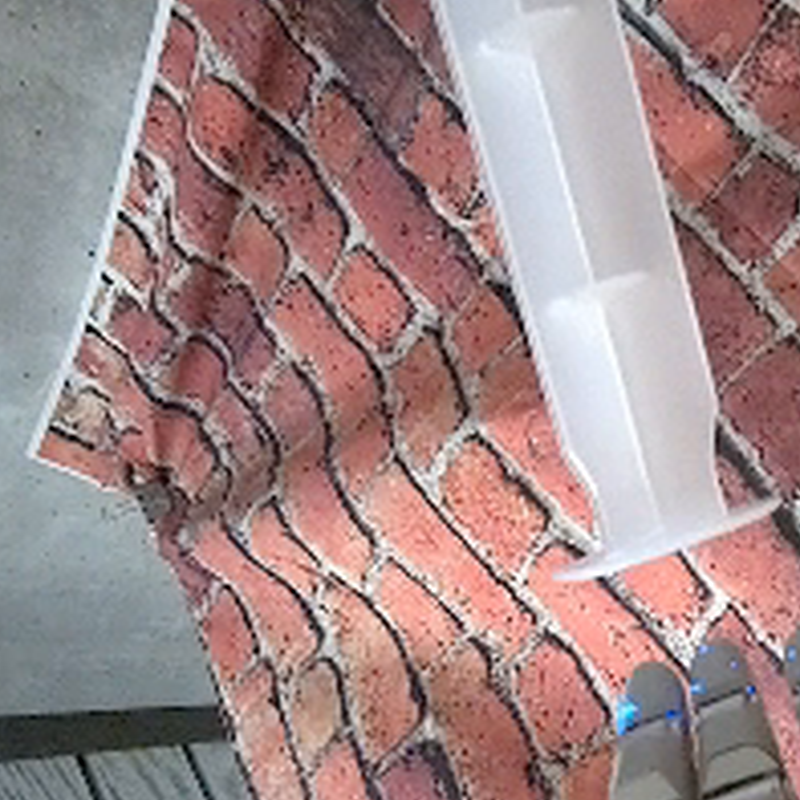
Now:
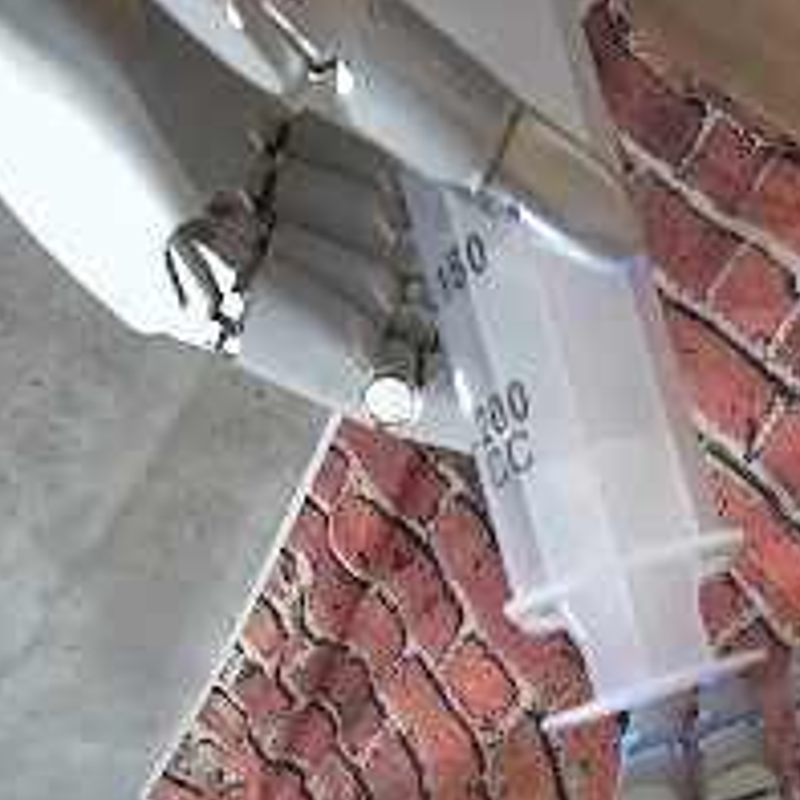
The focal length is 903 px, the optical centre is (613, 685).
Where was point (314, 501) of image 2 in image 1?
[164, 89]
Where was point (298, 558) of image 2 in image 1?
[155, 163]
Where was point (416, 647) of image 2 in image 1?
[301, 265]
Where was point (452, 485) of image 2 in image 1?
[322, 68]
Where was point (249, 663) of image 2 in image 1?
[121, 296]
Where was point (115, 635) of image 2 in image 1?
out of view
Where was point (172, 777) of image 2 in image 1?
[59, 431]
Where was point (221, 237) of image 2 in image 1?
out of view
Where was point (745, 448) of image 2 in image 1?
out of view
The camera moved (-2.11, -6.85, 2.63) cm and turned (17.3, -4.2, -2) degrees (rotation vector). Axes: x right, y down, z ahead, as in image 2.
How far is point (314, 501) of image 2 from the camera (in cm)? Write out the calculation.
Same point in image 1: (164, 89)
Lens distortion: small, but non-square pixels can throw off triangulation
Depth by eye ≈ 97.1 cm
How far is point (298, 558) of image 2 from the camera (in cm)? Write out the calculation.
Same point in image 1: (155, 163)
Lens distortion: small, but non-square pixels can throw off triangulation
Depth by eye ≈ 100.0 cm
